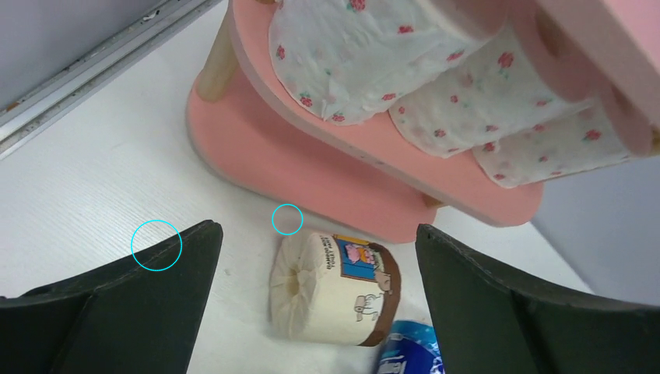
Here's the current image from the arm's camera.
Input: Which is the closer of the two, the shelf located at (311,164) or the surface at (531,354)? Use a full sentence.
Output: Looking at the shelf located at (311,164) and the surface at (531,354), what sits nearer the lens is the surface at (531,354).
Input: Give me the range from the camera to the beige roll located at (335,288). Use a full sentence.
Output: The camera sees the beige roll located at (335,288) at a depth of 328 mm.
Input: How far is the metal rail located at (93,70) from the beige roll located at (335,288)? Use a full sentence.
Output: From the metal rail located at (93,70) to the beige roll located at (335,288) it is 353 mm.
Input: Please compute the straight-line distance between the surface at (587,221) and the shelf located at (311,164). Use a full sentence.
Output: Measured in 3D, the distance from the surface at (587,221) to the shelf located at (311,164) is 590 mm.
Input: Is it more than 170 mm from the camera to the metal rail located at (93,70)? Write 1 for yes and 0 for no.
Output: 1
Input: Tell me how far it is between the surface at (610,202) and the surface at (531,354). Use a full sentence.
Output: As the crow flies, the surface at (610,202) to the surface at (531,354) is 723 mm.
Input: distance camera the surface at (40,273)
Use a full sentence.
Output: The surface at (40,273) lies at roughly 296 mm from the camera.
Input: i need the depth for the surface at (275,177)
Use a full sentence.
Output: The surface at (275,177) lies at roughly 410 mm from the camera.
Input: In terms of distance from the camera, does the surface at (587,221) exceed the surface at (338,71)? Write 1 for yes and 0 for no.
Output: 1
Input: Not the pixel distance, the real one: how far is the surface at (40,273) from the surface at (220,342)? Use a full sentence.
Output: The surface at (40,273) and the surface at (220,342) sit about 178 mm from each other.
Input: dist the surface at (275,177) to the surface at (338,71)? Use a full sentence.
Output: Between the surface at (275,177) and the surface at (338,71), the distance is 223 mm.
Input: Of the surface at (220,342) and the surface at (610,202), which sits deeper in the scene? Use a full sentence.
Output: Between the surface at (610,202) and the surface at (220,342), the one that lies farther from the camera is the surface at (610,202).
